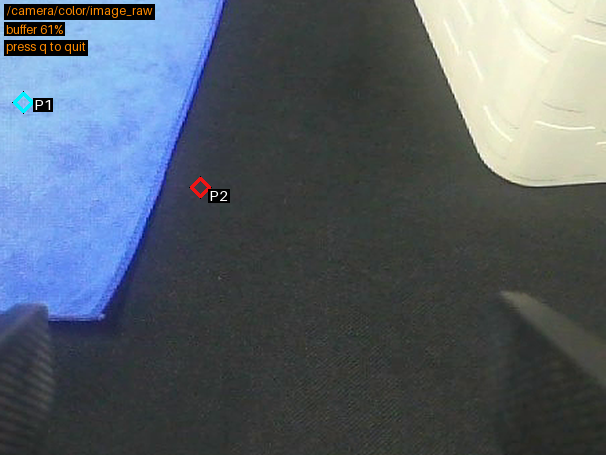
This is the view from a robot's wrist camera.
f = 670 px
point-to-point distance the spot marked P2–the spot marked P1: 5 in
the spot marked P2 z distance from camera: 16 in
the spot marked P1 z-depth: 17 in
